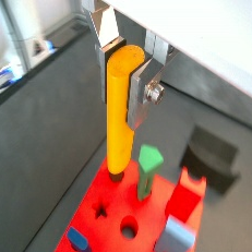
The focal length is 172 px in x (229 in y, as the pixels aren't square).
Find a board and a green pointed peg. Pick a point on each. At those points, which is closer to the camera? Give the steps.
Board: pixel (91, 215), depth ≈ 35.4 cm
Green pointed peg: pixel (147, 173), depth ≈ 29.6 cm
Comparison: 29.6 < 35.4
Closer: green pointed peg
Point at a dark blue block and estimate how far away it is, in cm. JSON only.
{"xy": [80, 243], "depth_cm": 28.0}
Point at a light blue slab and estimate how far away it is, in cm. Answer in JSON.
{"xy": [173, 237], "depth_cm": 24.4}
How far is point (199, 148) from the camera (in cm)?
48.4
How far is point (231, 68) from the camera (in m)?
0.062
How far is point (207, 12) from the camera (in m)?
0.063
